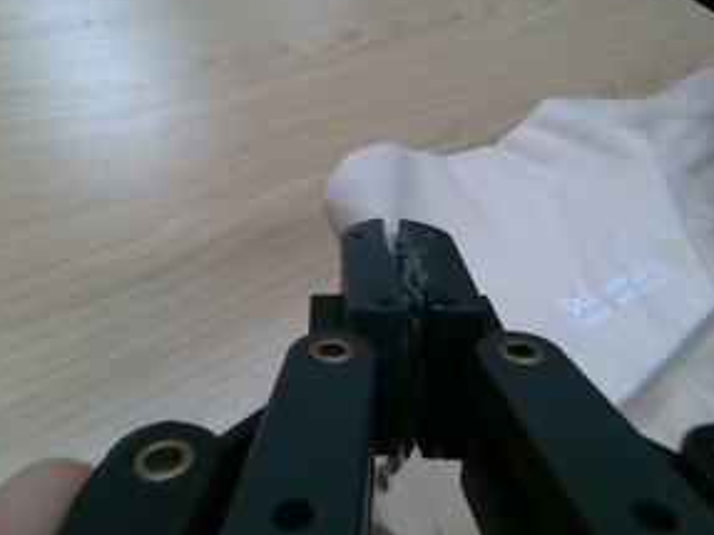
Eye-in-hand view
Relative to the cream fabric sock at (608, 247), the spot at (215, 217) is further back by 6.1 centimetres.
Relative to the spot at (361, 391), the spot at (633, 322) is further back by 6.2 centimetres.
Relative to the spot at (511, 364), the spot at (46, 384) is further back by 8.4 centimetres.
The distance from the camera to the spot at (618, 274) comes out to 14.0 centimetres.
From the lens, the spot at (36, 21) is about 25.6 centimetres away.
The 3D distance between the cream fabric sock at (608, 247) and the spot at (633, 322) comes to 2.6 centimetres.
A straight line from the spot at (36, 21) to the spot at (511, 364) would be 28.9 centimetres long.
